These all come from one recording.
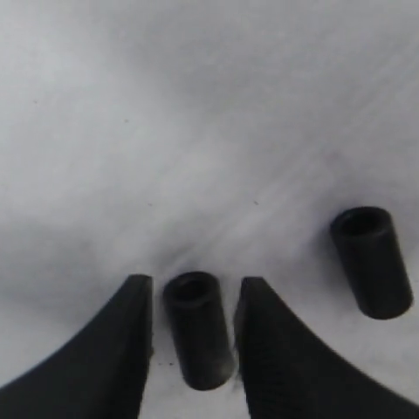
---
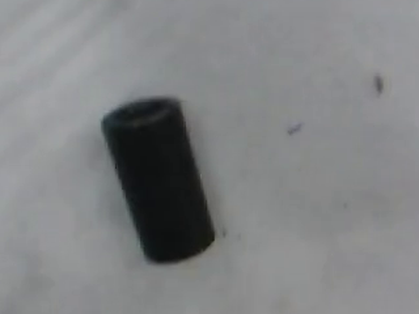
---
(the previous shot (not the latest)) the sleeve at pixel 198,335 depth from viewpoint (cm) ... 13.4
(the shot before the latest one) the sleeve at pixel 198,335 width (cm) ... 1.7
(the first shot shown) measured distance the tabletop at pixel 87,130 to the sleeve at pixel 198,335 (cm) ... 7.0
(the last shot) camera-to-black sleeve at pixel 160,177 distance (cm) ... 14.8
